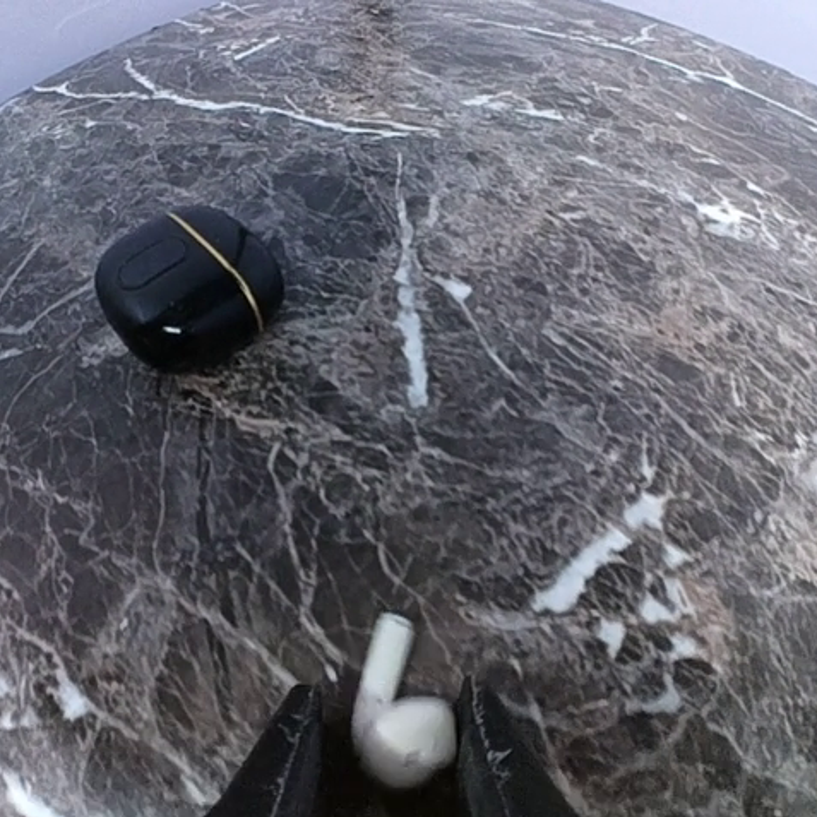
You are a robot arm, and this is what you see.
Prompt: Sorting the image centre and the black case near [189, 286] by x ascending, which comes first, the object or the centre?
Response: The object.

Prompt: The black case near [189, 286] lands on which side, right or left, if the image is flipped side-to-side?
Response: Right.

